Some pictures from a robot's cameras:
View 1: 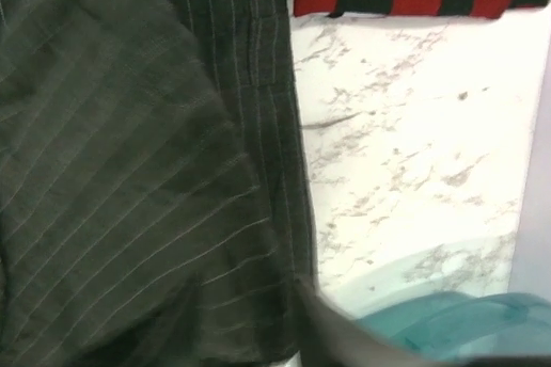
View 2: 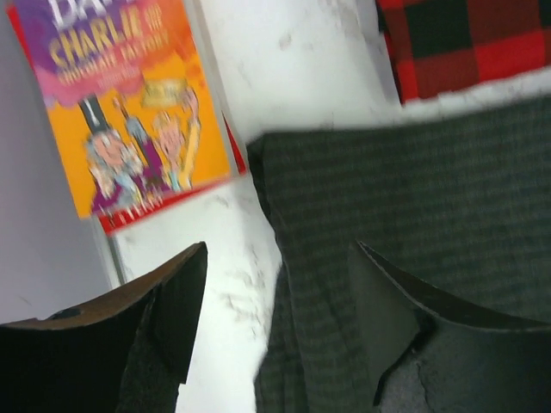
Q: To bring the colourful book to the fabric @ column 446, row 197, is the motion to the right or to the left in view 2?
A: Right
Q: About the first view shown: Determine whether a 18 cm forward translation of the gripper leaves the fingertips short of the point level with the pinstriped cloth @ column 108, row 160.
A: No
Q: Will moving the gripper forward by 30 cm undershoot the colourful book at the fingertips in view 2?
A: No
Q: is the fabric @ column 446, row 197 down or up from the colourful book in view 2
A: Down
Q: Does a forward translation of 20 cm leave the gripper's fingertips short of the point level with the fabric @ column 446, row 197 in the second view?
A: No
